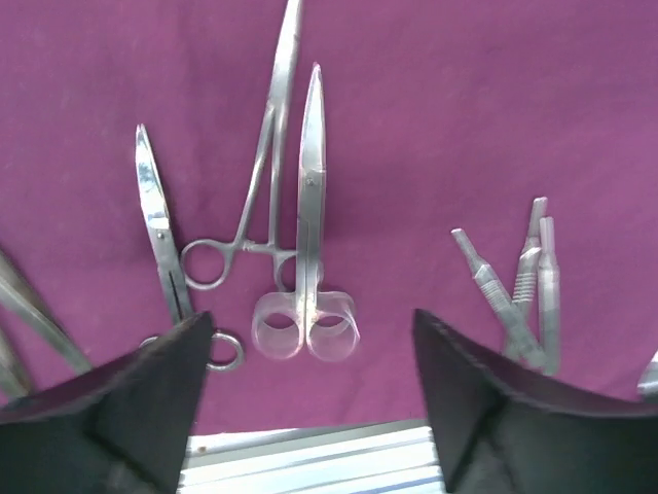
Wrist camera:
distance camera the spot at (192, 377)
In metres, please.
About 0.125 metres

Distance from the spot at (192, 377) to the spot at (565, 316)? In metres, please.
About 0.229 metres

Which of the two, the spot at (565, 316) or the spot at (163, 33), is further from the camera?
The spot at (565, 316)

